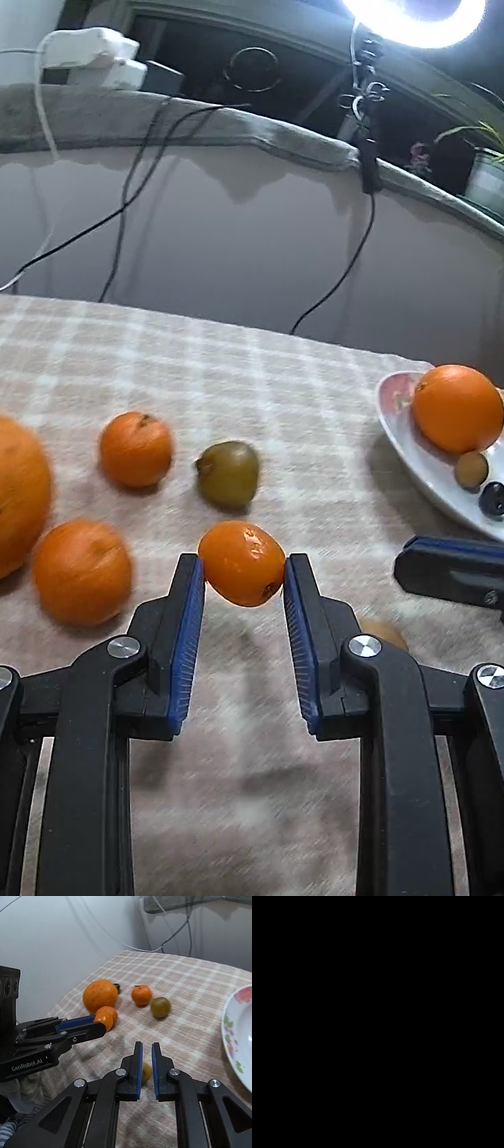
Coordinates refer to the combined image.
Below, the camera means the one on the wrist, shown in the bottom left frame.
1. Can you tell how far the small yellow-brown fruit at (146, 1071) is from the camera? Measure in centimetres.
14.6 cm
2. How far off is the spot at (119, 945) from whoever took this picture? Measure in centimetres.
46.3 cm
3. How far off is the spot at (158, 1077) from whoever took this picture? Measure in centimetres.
7.8 cm
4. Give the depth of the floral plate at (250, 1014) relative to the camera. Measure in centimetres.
12.7 cm
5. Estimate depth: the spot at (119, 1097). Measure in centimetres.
7.0 cm
